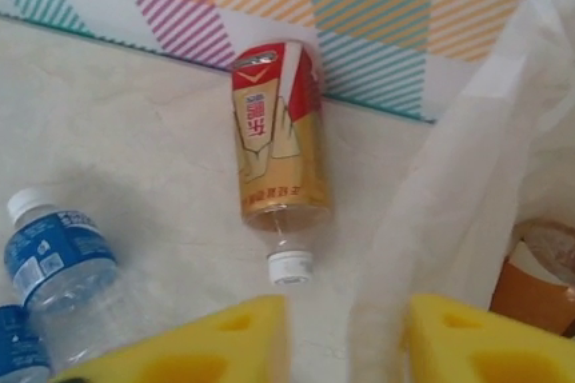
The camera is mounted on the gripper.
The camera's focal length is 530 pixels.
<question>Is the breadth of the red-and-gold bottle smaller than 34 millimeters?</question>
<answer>no</answer>
